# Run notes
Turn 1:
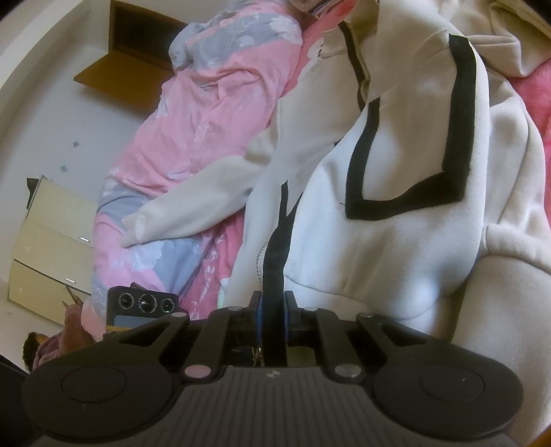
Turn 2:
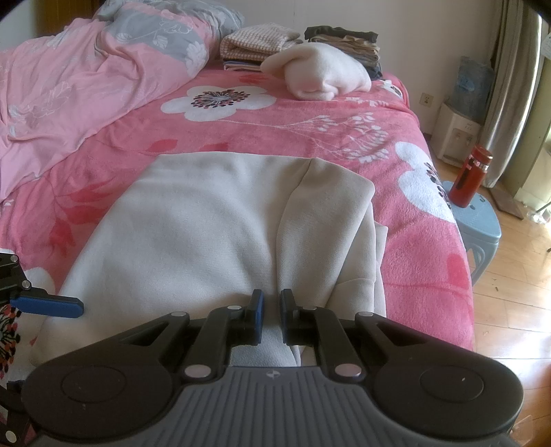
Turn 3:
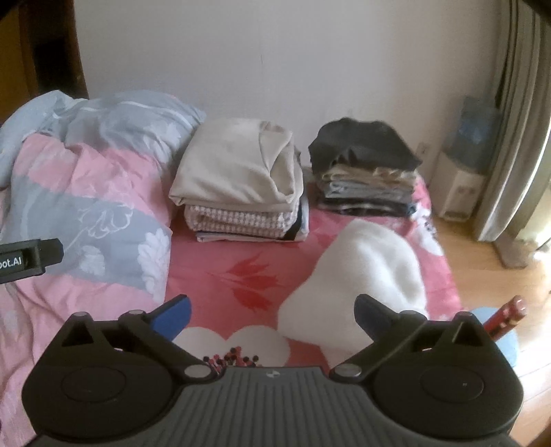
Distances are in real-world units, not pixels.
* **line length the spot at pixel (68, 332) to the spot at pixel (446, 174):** 63 inches.
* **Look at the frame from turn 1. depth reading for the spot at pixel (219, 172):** 21 inches.
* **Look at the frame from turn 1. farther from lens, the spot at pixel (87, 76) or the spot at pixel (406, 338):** The spot at pixel (87, 76).
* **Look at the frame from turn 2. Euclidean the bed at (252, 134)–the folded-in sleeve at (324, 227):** 11 inches.
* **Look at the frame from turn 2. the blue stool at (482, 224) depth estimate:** 24 inches.
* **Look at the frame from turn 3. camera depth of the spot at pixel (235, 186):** 17 inches.
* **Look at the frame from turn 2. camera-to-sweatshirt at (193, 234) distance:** 6 inches.
